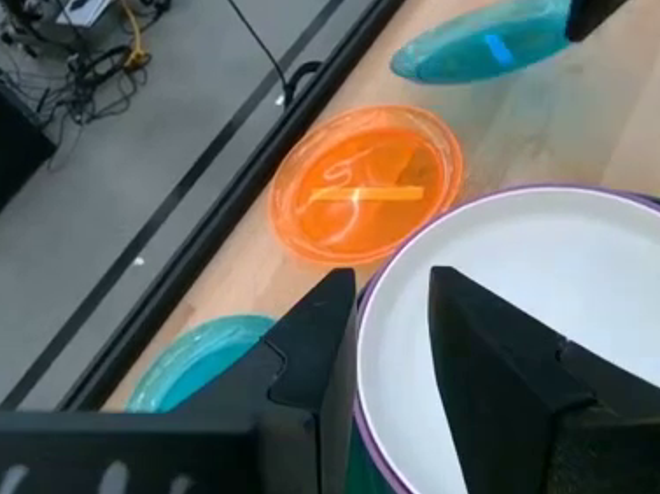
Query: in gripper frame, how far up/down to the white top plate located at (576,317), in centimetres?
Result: 10.2 centimetres down.
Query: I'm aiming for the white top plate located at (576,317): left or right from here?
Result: Right.
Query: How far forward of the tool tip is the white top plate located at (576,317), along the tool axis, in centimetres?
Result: 16.1 centimetres.
